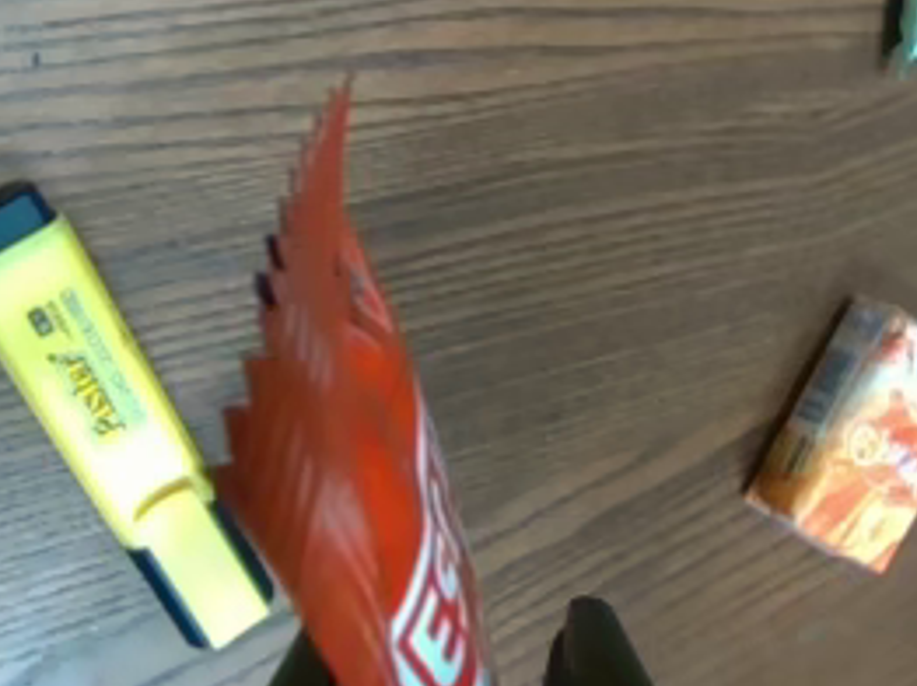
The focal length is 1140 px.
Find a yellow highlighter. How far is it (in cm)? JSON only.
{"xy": [26, 281], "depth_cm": 22.7}
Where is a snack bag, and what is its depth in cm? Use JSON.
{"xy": [337, 484], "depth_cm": 6.2}
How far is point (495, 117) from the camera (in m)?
0.287
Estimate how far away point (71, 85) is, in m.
0.235
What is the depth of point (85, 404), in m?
0.239
